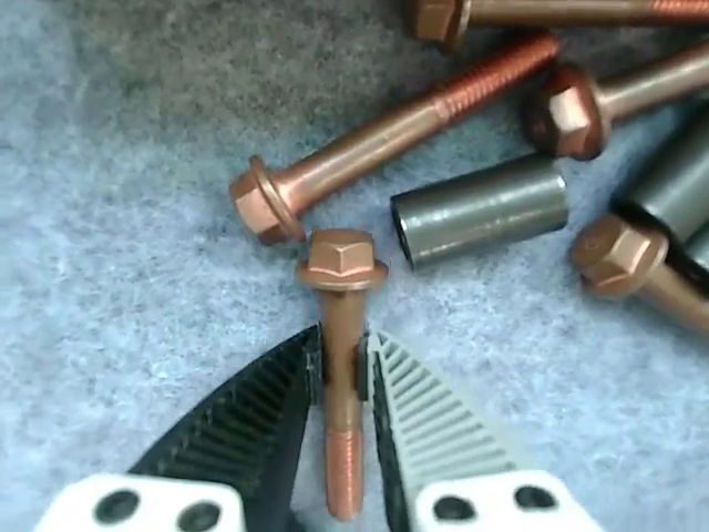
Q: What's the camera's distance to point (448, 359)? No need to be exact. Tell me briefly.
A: Roughly 12 centimetres.
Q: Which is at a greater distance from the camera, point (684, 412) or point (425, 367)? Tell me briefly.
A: Point (684, 412), by depth.
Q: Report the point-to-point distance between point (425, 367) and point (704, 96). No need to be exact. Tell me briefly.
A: About 8 centimetres.
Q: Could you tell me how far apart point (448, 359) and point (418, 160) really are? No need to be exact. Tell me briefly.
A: Somewhere around 5 centimetres.
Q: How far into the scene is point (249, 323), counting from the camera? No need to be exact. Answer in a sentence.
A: Point (249, 323) sits about 12 centimetres away.
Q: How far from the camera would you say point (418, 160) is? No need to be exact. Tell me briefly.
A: Around 11 centimetres.
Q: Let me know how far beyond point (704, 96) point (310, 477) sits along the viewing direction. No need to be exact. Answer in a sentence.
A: It's 2 centimetres farther away.
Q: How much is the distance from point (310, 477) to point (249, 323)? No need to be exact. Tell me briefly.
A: approx 4 centimetres
